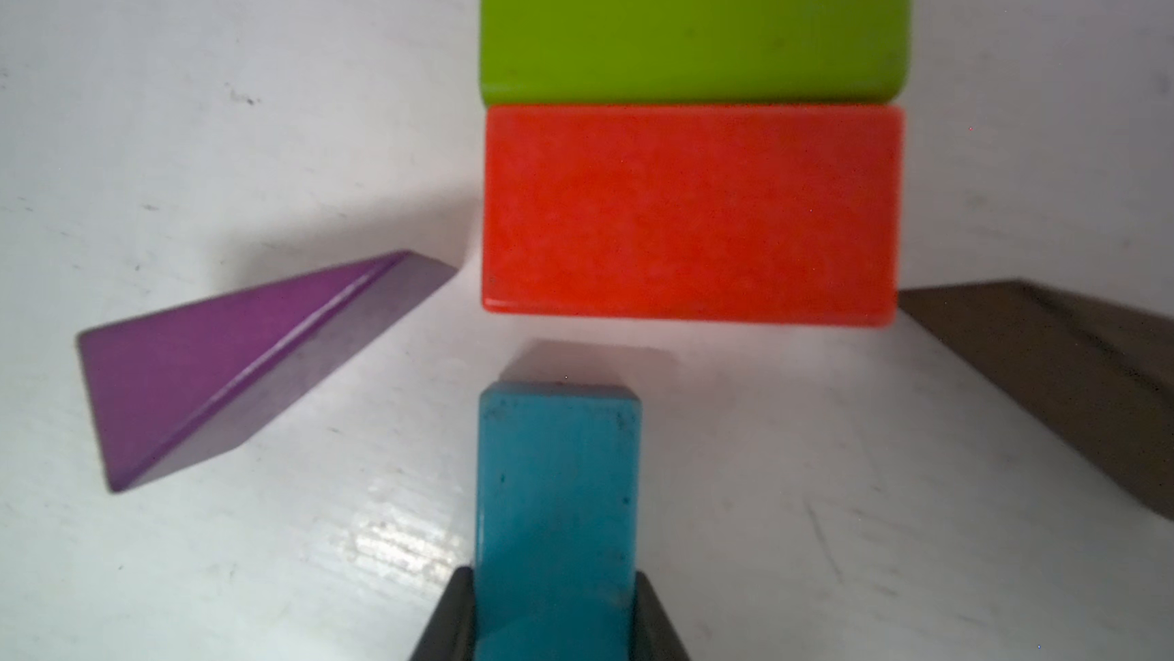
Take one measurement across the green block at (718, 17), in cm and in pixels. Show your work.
Real size ≈ 6.0 cm
Endpoints: (481, 17), (911, 17)
Size in pixels = 911 − 481 = 430 px
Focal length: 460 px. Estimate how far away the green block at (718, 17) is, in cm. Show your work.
Depth = focal length × real size ÷ size in pixels = 460 × 6.0 ÷ 430 = 6.4 cm
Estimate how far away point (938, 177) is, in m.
0.091
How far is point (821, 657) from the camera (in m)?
0.096
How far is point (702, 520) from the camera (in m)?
0.097
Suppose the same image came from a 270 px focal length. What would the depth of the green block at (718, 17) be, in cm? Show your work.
Depth = focal length × real size ÷ size in pixels = 270 × 6.0 ÷ 430 = 3.8 cm
